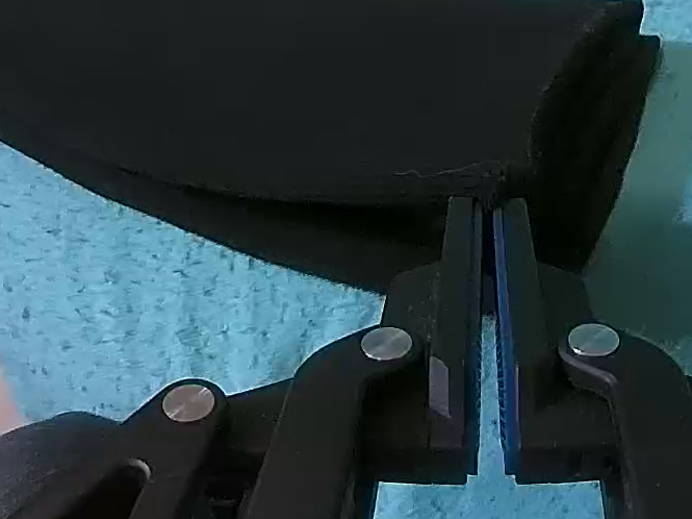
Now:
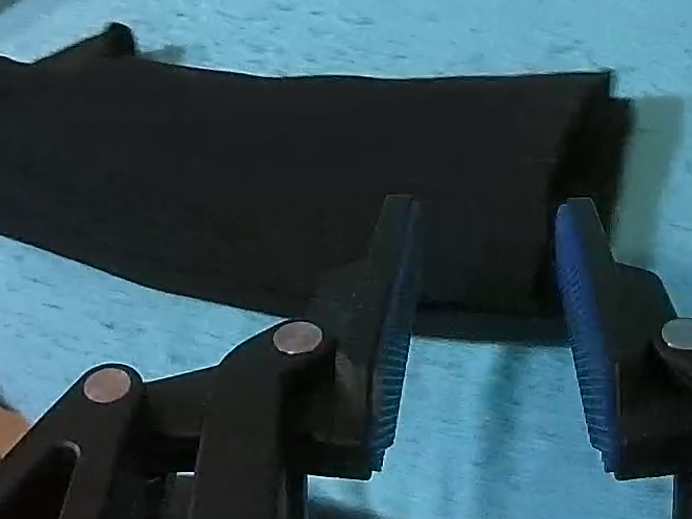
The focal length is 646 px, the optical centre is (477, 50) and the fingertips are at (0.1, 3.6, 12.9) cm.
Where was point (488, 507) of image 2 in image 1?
[423, 504]
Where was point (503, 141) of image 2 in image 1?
[512, 70]
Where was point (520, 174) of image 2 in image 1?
[530, 108]
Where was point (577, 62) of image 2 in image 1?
out of view
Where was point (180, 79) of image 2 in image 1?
out of view
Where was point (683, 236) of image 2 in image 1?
out of view
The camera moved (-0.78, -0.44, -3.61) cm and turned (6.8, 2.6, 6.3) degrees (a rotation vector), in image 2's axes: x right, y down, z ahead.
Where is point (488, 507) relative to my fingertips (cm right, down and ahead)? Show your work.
Match in image 1: (423, 504)
Lens distortion: noticeable, but triangulation still works here
With the camera's turn undone = (423, 504) rotated by (-6.8, -2.6, -6.3) degrees = (446, 637)
Parallax in y = 637 − 507 = 130 px
Pixels from centre = 637 − 50 = 587 px
Depth = (focal length × move down − pixels from centre × move ahead) / parallax = (646 × (-0.44) − 587 × (-3.61)) / 130 = (-284.24 − (-2119.07)) / 130 = 1834.83 / 130 = 14.1 cm
Right of the camera ≈ 0.3 cm
Down from the camera ≈ 12.1 cm
From the fingertips = (right, down, depth) − fingertips = (0.3, 12.1, 14.1) − (0.1, 3.6, 12.9) = (0.2, 8.5, 1.2) cm
Would the fingertips close on that exact spot? no
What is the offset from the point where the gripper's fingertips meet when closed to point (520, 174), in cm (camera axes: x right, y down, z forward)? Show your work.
Match in image 1: (530, 108)
Lens distortion: small
With the camera's turn undone = (530, 108) rotated by (-6.8, -2.6, -6.3) degrees = (512, 181)
Parallax in x = 512 − 520 = -8 px, too small to triangulate
Depth by eye ≈ 21.3 cm
Right of the camera = (x − centre x) × depth / focal length = (520 − 477) × 21.3 / 646 = 1.4 cm
Down from the camera = (y − centre y) × depth / focal length = (174 − 50) × 21.3 / 646 = 4.1 cm
From the fingertips = (right, down, depth) − fingertips = (1.4, 4.1, 21.3) − (0.1, 3.6, 12.9) = (1.3, 0.5, 8.4) cm
Would the fingertips close on that exact spot? no
